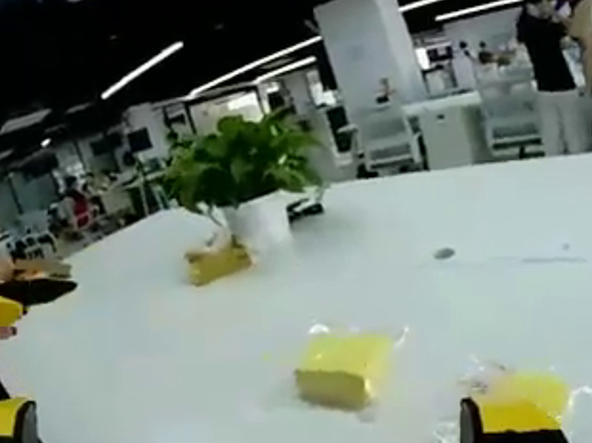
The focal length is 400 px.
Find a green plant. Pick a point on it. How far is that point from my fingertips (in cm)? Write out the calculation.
Where the fingertips would meet: at (280, 392), depth: about 12.8 cm
Green plant: at (247, 159), depth: about 88.3 cm
Ahead = object depth - fingertip depth = 88.3 - 12.8 = 75.5 cm
Right of the fingertips: about -1.1 cm
Down from the fingertips: about -20.8 cm
Straight-line distance = sqrt(ahead^2 + right^2 + down^2) = sqrt(75.5^2 + (-1.1)^2 + (-20.8)^2) = 78.3 cm
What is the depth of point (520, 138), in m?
2.574
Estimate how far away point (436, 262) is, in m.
0.611
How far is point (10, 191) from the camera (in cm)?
539.2
